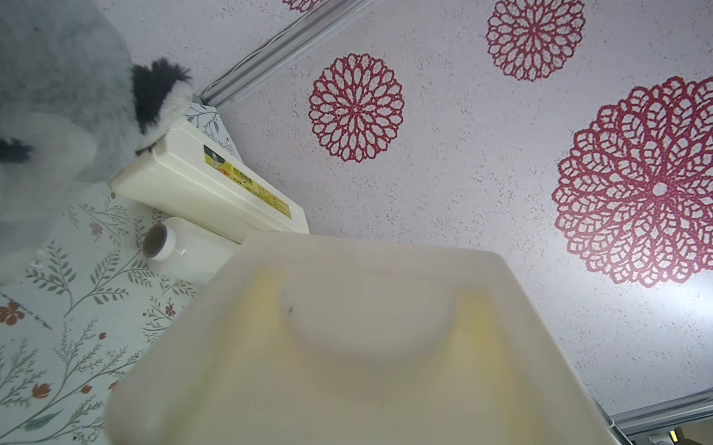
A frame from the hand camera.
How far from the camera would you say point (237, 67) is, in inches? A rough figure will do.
27 inches
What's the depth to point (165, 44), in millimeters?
507 millimeters
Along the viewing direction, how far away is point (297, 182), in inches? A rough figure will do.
29 inches
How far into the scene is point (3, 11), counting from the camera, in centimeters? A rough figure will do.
11 centimeters
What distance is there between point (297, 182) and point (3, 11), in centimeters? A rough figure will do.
64 centimeters
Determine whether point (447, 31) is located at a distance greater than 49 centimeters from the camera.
yes
